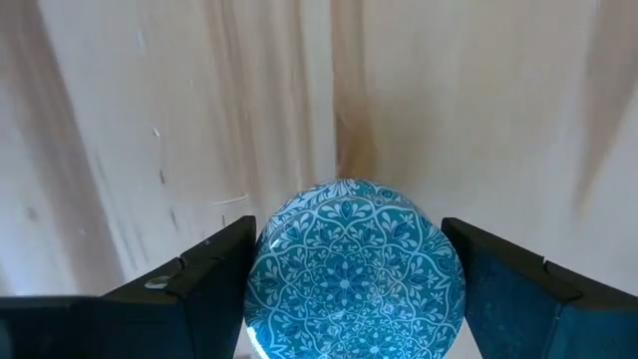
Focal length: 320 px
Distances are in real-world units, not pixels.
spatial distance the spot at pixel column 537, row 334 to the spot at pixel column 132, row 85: 13.1 cm
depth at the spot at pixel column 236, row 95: 11.1 cm
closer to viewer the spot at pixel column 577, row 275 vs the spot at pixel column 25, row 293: The spot at pixel column 577, row 275
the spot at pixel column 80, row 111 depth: 10.8 cm
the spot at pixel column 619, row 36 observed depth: 11.8 cm
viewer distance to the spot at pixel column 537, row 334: 6.6 cm
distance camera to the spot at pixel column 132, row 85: 10.6 cm
